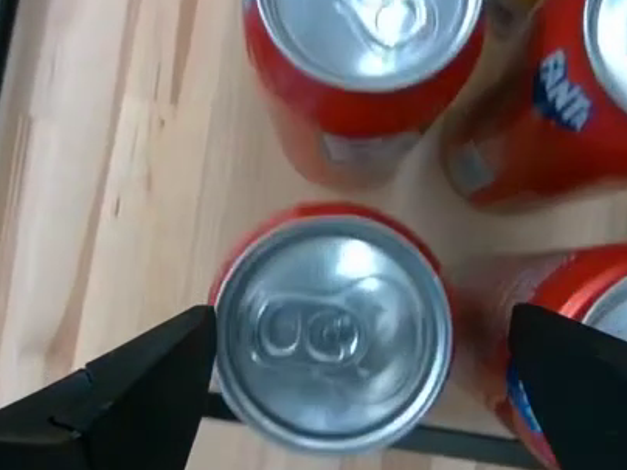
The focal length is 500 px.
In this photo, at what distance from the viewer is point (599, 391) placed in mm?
77

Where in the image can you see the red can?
[331, 331]

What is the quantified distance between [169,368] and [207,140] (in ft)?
1.073

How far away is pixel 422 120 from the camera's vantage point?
0.134 m

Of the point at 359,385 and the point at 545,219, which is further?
the point at 545,219

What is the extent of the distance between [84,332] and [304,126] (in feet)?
1.022

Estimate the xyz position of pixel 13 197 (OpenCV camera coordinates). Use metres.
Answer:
(-0.231, -0.029, 0.390)

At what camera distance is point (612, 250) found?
12.4 cm

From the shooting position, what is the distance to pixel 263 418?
112 mm

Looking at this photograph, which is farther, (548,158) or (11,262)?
(11,262)

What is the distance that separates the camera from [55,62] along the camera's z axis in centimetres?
39.6

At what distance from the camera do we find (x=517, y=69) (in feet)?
0.483

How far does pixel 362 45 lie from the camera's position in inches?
4.59

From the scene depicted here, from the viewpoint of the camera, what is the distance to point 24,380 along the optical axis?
1.246 ft

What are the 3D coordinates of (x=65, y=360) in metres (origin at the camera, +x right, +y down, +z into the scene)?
(-0.187, 0.095, 0.380)

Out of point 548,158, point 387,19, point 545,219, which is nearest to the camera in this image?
point 387,19

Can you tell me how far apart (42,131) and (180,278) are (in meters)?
0.158

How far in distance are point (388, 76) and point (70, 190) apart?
0.342 meters
